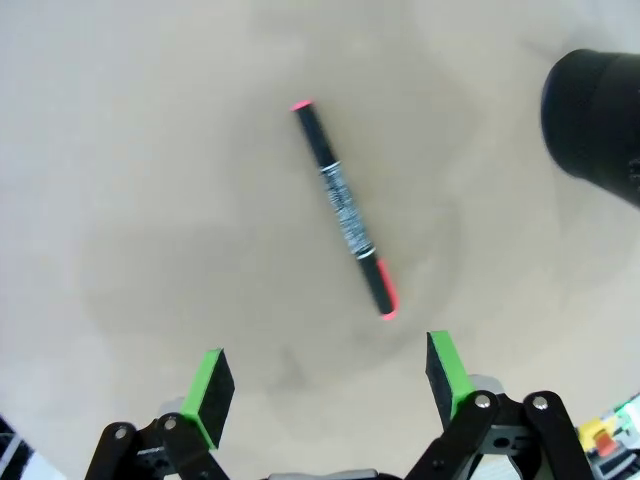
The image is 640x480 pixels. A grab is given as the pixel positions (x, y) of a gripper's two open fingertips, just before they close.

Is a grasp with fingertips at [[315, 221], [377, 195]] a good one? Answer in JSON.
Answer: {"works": true}

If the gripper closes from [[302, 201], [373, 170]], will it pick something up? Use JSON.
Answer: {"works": true}

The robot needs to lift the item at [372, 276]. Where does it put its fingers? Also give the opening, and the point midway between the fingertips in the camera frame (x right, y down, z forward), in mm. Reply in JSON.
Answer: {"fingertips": [[321, 226], [376, 204]], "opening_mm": 32, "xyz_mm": [15, -16, 192]}

